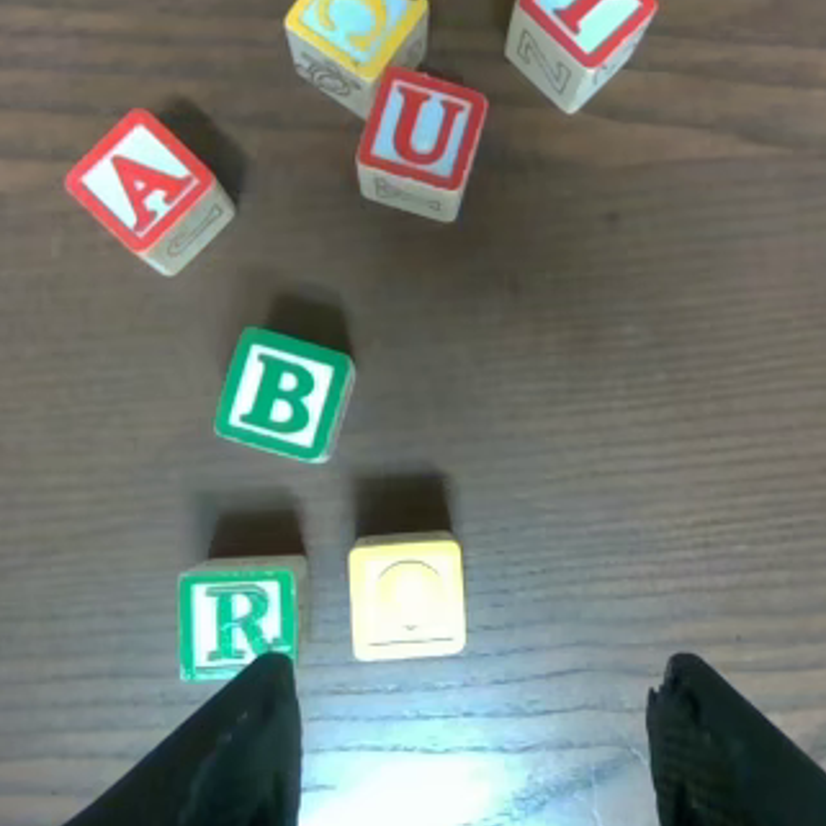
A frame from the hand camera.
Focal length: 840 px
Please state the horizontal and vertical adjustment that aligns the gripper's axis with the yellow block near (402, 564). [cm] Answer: 1.7cm to the left, then 6.3cm down.
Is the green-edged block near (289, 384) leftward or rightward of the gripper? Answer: Left.
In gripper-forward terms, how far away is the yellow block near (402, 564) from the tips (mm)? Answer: 110mm.
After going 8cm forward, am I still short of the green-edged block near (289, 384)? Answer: Yes.
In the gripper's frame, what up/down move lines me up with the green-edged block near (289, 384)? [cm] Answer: 2.0cm down.
